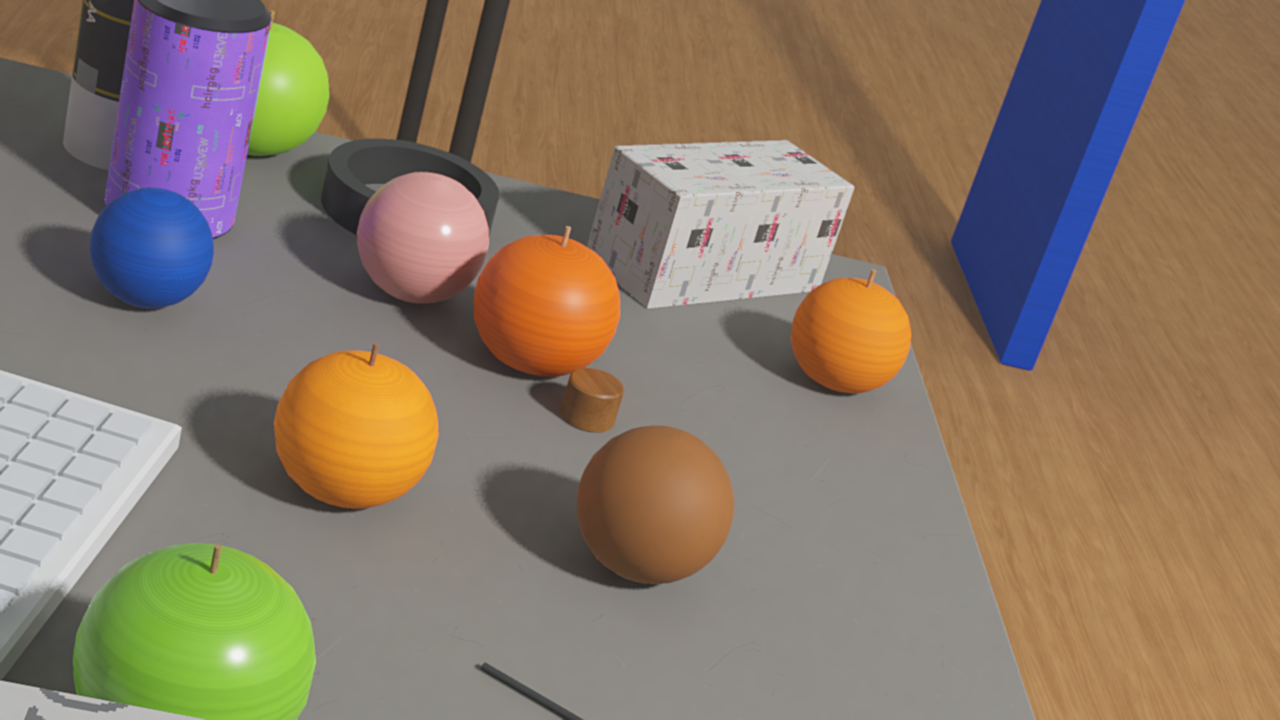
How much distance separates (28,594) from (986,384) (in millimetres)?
2034

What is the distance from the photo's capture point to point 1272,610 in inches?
88.50

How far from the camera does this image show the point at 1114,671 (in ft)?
6.685

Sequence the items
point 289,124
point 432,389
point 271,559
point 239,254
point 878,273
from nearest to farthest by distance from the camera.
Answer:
point 271,559 → point 432,389 → point 239,254 → point 289,124 → point 878,273

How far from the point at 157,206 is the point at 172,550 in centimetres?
28.8

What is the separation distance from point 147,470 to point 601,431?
233 mm

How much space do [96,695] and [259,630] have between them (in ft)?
0.180

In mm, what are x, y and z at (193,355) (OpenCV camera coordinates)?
(-205, -2, 877)

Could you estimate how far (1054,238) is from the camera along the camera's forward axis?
256.7 cm

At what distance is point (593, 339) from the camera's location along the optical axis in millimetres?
920

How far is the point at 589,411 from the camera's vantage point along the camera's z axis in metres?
0.905

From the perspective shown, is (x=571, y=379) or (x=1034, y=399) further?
(x=1034, y=399)

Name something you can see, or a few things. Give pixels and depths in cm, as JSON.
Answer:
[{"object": "can", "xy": [189, 101], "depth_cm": 92.7}, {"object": "cylinder", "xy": [592, 400], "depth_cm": 90.3}]

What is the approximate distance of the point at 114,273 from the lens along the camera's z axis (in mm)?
874

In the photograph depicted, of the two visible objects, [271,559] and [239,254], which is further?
[239,254]

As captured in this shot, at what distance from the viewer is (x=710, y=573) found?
2.728 feet

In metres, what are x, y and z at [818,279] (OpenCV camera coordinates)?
(0.105, -0.048, 1.125)

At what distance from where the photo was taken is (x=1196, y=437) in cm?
262.0
